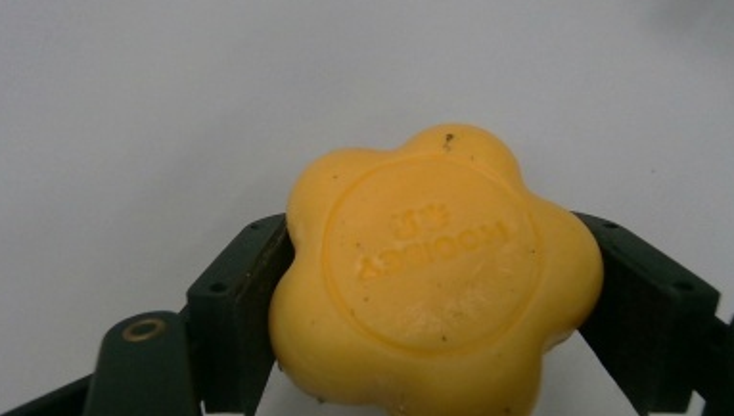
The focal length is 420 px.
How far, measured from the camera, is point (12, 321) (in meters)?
0.129

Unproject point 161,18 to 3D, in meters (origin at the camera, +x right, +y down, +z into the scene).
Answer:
(-0.079, -0.073, 0.165)

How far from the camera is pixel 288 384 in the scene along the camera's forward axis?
11.9 cm

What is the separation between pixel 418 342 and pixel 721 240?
4.88 inches

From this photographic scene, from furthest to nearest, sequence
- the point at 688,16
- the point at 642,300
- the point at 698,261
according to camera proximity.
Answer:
the point at 688,16 → the point at 698,261 → the point at 642,300

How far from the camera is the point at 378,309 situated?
6.5cm

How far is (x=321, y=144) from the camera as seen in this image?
14.4cm

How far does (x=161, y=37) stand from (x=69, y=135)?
0.049m

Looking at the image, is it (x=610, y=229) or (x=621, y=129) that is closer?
(x=610, y=229)

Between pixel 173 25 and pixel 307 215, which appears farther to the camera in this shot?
pixel 173 25

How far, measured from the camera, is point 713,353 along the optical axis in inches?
2.44

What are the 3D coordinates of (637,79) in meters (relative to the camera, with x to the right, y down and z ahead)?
(0.098, -0.047, 0.147)

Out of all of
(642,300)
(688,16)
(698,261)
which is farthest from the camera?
(688,16)

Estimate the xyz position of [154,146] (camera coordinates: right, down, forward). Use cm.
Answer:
(-7.3, -2.1, 14.6)

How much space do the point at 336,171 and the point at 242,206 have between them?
0.068 metres

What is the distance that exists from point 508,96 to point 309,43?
0.249ft

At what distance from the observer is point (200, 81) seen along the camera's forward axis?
0.154 m

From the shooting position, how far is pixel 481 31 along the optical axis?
15.6 cm

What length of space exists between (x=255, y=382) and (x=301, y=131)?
9.2cm

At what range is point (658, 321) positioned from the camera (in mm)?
66

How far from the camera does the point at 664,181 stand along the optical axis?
134mm

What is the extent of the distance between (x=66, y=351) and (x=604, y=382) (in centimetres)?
15.8

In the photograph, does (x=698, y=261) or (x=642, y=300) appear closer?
(x=642, y=300)
